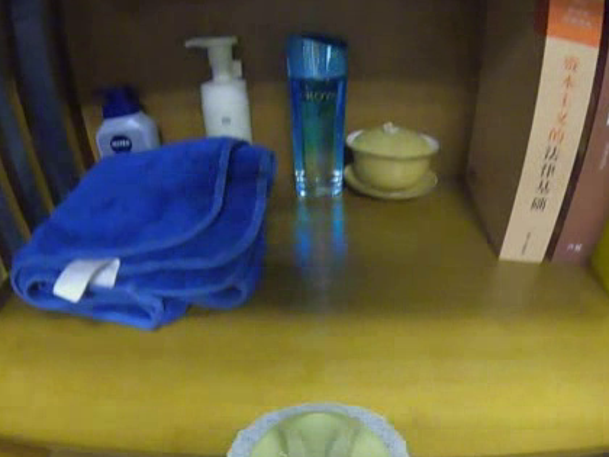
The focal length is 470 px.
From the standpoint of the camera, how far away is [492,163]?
40.6cm

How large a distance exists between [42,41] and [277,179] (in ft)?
1.012

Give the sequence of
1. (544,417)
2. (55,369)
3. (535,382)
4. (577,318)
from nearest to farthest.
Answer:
1. (544,417)
2. (535,382)
3. (55,369)
4. (577,318)

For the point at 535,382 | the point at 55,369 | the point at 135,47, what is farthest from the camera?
the point at 135,47

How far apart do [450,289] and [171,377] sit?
0.209m

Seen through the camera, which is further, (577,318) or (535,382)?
(577,318)

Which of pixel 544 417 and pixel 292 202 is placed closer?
pixel 544 417

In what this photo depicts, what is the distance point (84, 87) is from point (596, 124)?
1.564ft

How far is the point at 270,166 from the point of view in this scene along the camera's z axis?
37.9cm

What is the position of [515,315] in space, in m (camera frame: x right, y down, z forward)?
(0.150, 0.064, 0.309)

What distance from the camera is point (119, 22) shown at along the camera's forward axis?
0.420 metres

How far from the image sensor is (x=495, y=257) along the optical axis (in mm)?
374

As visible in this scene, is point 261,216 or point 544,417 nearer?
point 544,417

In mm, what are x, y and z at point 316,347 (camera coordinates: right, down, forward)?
(8, 85, 288)

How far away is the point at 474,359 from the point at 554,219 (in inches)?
6.06

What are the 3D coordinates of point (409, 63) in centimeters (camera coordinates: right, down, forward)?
(10.0, -19.6, 44.5)

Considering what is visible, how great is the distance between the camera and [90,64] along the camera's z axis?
0.445m

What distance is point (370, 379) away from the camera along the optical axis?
26.1 centimetres

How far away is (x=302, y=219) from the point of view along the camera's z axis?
1.426 feet

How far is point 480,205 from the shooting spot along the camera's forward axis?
43.7cm

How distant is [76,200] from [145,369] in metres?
0.175

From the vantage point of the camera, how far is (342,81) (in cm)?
41.0

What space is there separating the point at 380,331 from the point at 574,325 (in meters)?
0.145
